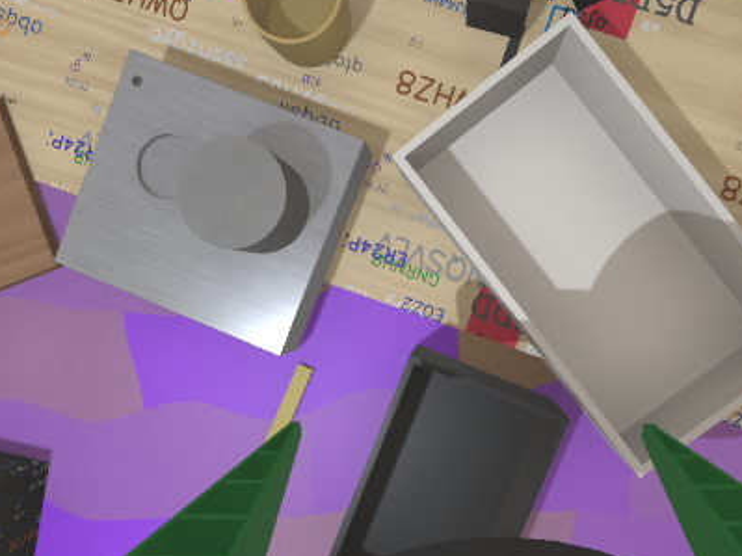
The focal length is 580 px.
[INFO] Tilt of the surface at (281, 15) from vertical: 90 degrees
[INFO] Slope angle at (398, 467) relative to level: 0 degrees
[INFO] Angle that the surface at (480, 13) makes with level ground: 90 degrees
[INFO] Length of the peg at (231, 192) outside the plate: 0.039 m
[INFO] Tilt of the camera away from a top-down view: 8 degrees
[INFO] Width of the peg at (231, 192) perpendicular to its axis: 0.049 m
